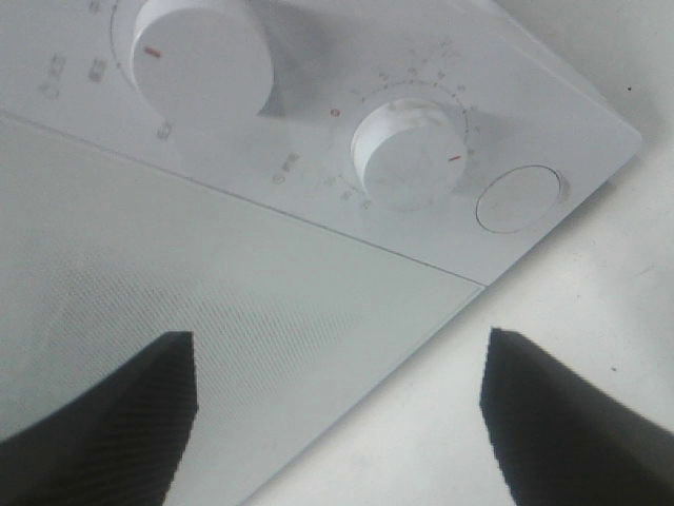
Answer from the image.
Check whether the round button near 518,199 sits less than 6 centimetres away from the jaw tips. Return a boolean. False
